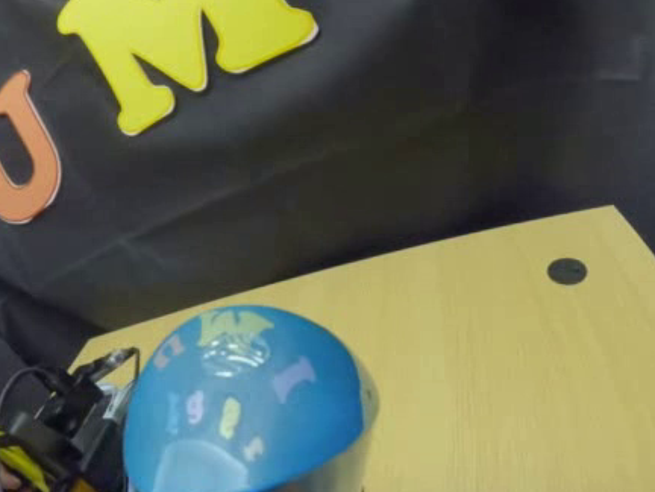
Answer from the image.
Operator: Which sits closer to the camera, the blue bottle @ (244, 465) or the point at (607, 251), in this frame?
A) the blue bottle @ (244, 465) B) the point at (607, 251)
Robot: A)
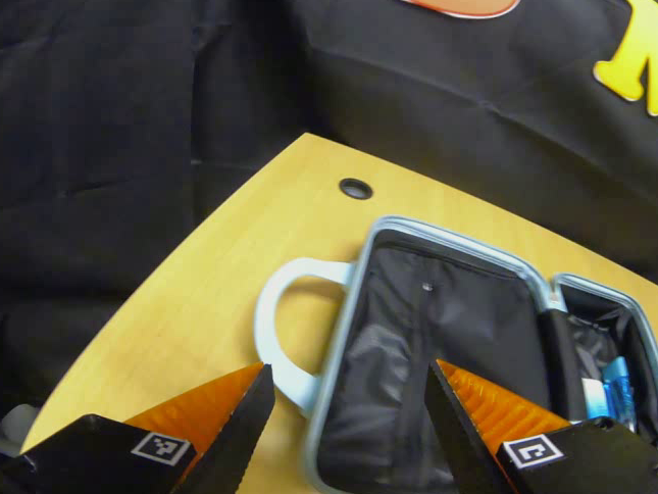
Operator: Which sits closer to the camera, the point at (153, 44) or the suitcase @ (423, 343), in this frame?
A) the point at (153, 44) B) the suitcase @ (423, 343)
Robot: B)
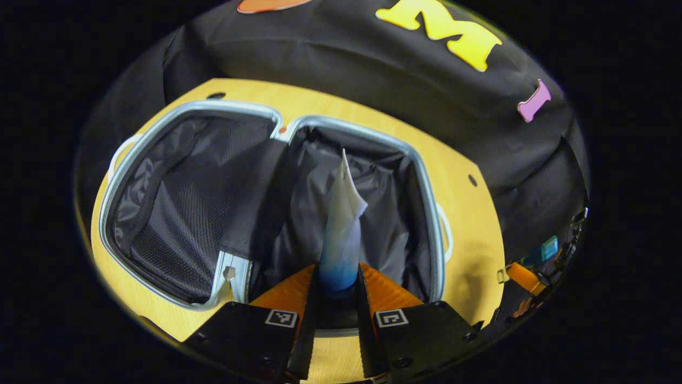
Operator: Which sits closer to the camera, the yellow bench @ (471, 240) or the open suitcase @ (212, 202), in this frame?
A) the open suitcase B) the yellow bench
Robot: A)
